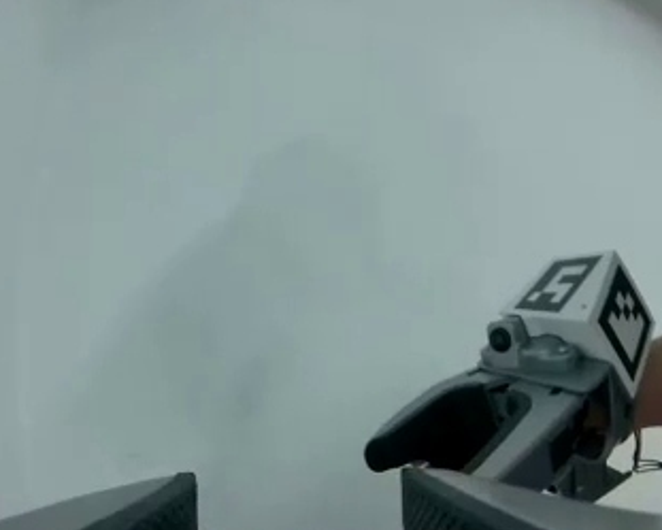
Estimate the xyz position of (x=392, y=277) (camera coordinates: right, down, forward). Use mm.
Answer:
(118, 23, 617)

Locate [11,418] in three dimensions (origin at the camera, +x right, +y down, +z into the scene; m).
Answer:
(-0.654, 0.293, 0.423)

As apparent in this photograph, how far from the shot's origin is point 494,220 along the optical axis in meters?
0.680

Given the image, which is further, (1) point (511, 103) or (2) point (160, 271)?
(1) point (511, 103)

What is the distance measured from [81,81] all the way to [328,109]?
61.7 centimetres

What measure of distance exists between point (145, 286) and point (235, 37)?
2.086ft

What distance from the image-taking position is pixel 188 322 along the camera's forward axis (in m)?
0.545

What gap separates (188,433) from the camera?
49.9cm

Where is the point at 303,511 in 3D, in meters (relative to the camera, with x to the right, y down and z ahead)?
(-0.043, 0.462, 0.494)

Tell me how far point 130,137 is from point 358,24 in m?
0.624

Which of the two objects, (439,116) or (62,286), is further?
(439,116)

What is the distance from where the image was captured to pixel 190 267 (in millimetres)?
568

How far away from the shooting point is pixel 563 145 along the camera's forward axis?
0.767 m

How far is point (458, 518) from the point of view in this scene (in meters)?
0.056

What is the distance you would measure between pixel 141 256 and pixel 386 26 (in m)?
0.823

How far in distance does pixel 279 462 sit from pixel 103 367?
0.387 metres

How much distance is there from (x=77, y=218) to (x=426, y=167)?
2.430 feet

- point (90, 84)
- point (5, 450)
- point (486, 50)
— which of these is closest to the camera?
point (5, 450)

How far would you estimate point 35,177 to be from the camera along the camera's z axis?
559 mm

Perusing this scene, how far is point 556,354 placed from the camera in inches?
6.64

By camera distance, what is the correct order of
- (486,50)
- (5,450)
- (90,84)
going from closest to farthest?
(5,450) → (90,84) → (486,50)

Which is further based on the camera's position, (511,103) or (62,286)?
(511,103)

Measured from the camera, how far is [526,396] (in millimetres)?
162
